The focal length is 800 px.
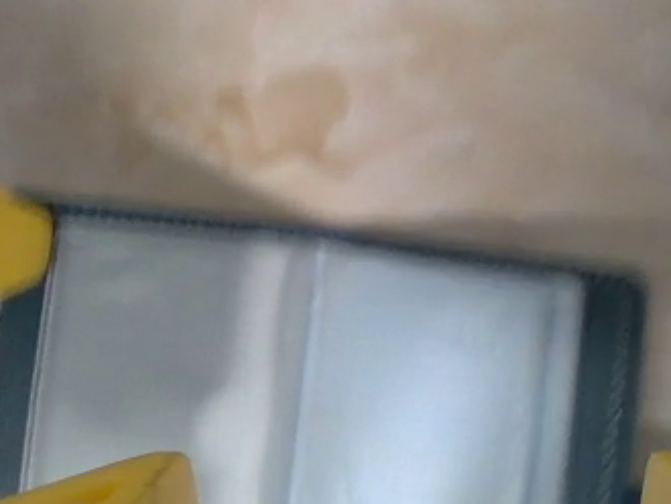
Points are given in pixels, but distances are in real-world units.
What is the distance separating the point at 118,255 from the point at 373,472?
82mm

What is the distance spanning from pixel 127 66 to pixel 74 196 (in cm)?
4.1

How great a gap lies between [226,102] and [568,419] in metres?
0.119

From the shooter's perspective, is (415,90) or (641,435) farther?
(415,90)

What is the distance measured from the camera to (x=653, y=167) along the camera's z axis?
16.6 centimetres

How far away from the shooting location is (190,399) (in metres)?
0.209

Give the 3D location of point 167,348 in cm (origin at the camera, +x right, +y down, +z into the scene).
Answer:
(-4.1, 2.4, 20.7)

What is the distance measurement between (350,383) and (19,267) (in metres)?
0.081

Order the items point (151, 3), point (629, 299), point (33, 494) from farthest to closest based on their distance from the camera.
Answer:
point (151, 3)
point (629, 299)
point (33, 494)

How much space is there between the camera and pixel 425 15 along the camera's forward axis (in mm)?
190

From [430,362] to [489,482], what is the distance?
30 millimetres

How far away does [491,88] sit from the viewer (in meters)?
0.182

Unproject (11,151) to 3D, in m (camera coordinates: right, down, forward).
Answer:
(-0.098, -0.031, 0.251)

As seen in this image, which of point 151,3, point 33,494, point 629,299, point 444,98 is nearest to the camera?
point 33,494

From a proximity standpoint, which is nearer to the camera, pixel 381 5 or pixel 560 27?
pixel 560 27

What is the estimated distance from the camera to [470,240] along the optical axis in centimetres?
18.5

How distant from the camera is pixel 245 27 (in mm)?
213

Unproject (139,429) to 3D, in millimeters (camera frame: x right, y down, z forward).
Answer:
(-48, 44, 209)

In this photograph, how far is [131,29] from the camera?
231 millimetres

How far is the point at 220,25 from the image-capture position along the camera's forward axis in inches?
8.54

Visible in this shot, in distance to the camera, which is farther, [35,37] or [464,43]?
[35,37]

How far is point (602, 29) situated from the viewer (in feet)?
0.560

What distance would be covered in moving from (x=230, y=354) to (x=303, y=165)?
51mm
